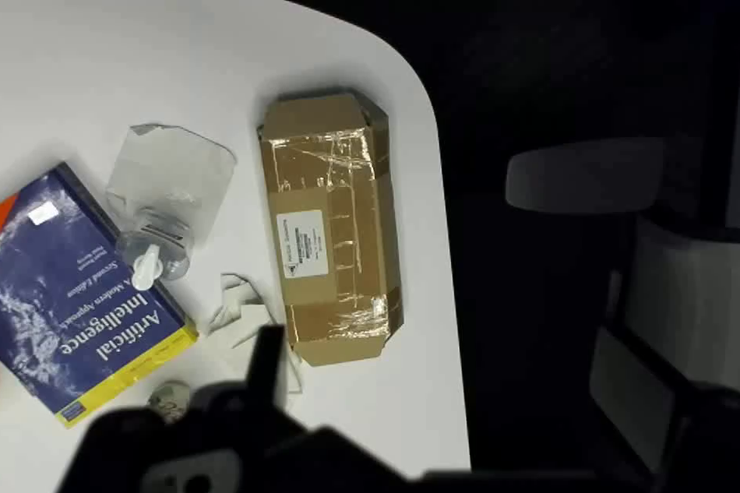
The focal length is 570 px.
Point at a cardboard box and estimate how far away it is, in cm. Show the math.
Pixel: (335, 225)
Endpoints: (274, 234), (395, 216)
Apparent span = √((395 - 274)² + (234 - 216)²) = 122 px
True span ≈ 14.7 cm
Distance = focal length × true span / apparent span = 570 × 14.7 / 122 = 68.7 cm
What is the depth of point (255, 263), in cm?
70.0
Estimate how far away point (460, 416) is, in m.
0.820
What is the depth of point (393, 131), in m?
0.682
